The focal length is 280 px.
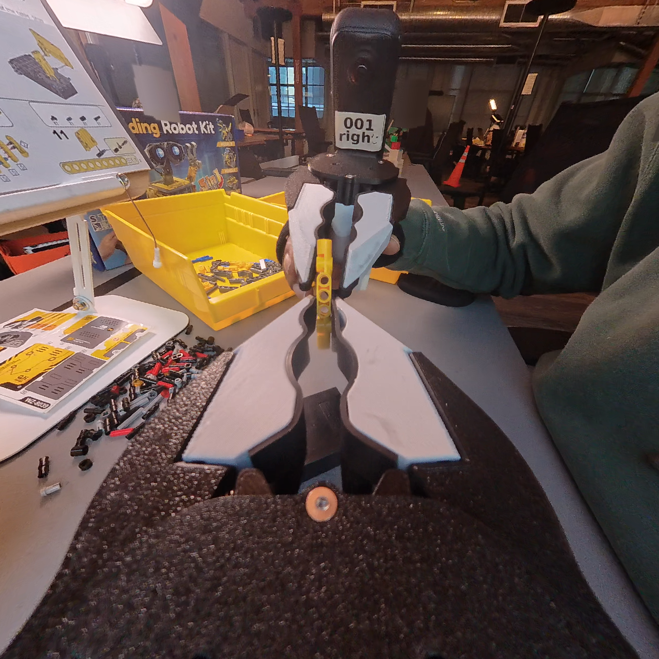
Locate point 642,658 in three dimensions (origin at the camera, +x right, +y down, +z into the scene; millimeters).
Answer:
(164, 172, 145)

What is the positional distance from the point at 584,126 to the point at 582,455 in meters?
1.370

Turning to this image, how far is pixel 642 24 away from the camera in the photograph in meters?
4.075

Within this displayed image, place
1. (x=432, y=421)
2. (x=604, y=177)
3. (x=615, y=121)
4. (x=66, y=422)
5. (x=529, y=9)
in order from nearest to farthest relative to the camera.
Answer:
1. (x=432, y=421)
2. (x=66, y=422)
3. (x=604, y=177)
4. (x=615, y=121)
5. (x=529, y=9)

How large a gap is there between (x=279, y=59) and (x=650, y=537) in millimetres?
6482

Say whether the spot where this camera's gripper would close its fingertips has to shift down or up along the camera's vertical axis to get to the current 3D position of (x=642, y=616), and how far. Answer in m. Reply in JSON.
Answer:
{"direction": "down", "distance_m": 0.178}

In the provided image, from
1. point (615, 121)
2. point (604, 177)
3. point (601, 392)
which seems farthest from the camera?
point (615, 121)

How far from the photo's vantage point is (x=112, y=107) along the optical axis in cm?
29.8

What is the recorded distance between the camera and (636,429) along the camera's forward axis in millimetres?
184

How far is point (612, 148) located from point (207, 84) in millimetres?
5225

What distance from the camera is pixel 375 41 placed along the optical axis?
17.1cm

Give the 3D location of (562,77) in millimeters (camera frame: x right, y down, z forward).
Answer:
(4028, -4367, 4789)

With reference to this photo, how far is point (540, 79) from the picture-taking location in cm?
488.3

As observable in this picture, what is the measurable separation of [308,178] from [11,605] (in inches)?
12.42

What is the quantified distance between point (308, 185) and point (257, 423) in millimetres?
190

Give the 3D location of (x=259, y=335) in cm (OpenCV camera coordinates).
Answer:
(-2.6, 0.2, 10.4)

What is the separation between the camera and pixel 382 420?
73 mm

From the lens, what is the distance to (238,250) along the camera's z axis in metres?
0.563

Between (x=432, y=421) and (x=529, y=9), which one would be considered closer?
(x=432, y=421)

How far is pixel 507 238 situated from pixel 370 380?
15.27 inches

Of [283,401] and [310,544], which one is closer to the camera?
[310,544]

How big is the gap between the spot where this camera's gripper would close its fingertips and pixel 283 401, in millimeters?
83

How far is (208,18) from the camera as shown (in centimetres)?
425.0

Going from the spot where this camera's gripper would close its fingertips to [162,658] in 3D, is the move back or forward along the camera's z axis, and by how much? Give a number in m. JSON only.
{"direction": "back", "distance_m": 0.116}

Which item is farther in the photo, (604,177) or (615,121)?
(615,121)

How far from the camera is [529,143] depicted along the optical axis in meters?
3.557

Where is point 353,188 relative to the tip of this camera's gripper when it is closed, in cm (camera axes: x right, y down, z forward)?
(1.9, -9.5, 6.2)
